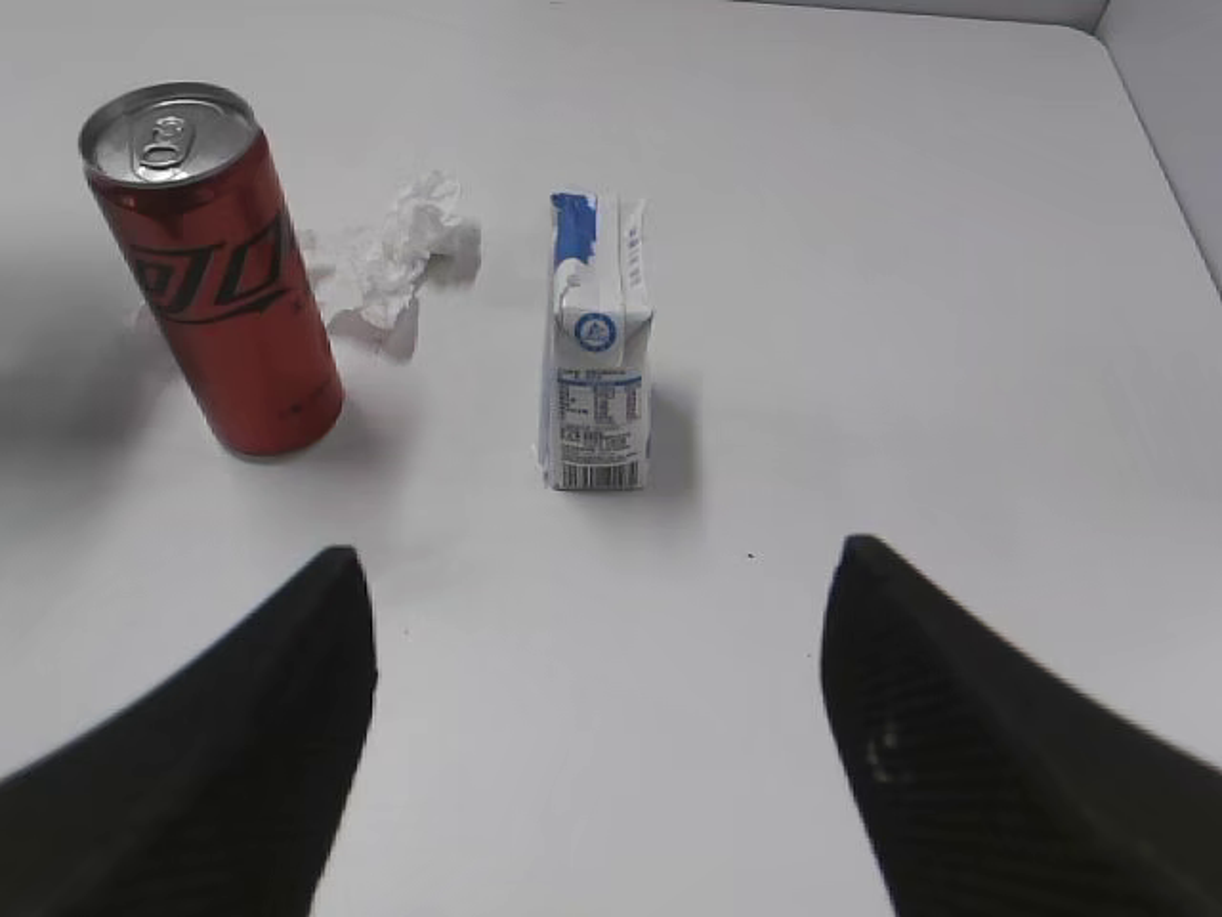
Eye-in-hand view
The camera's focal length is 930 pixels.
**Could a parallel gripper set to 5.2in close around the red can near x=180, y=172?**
yes

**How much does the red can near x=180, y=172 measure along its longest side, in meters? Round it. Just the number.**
0.15

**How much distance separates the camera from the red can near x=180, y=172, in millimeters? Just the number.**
287

